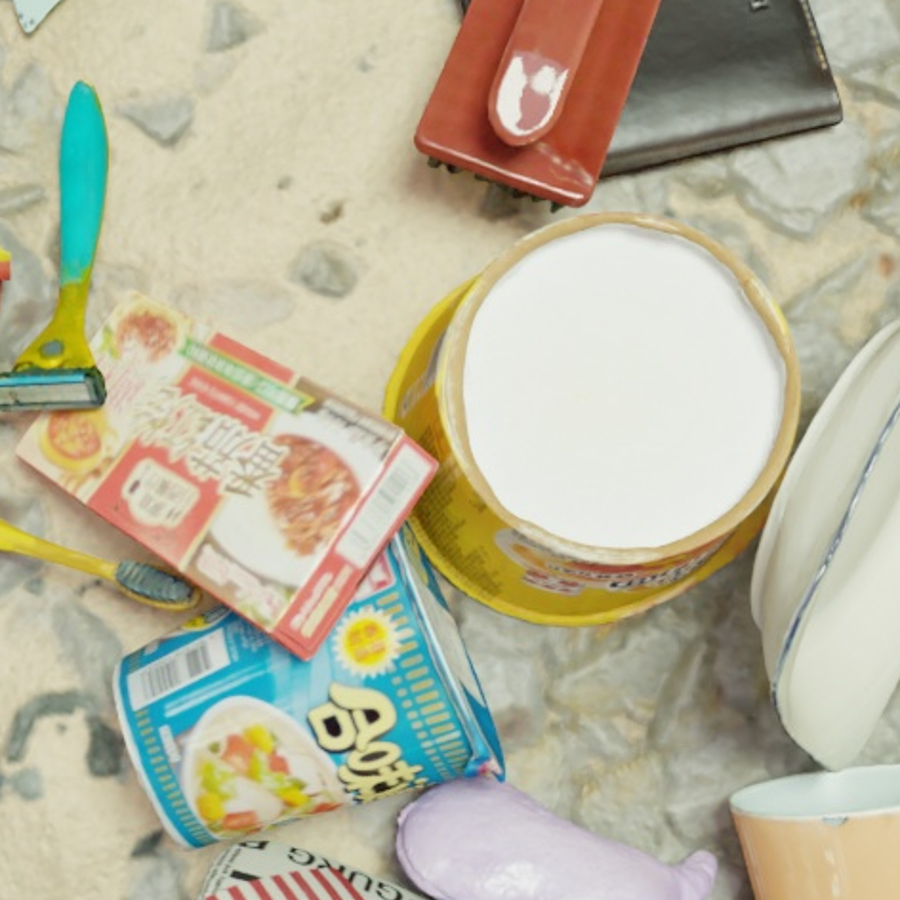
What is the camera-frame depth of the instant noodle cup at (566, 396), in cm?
57.7
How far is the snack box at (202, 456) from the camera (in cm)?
58.4
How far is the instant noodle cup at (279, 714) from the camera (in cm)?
58.6
